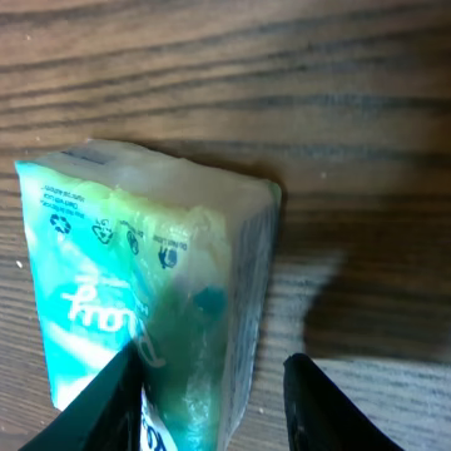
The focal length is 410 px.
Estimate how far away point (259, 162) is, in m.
0.087
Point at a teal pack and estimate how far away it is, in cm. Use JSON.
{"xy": [150, 224], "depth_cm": 7.3}
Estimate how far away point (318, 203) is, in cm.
8.6
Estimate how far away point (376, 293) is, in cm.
8.8
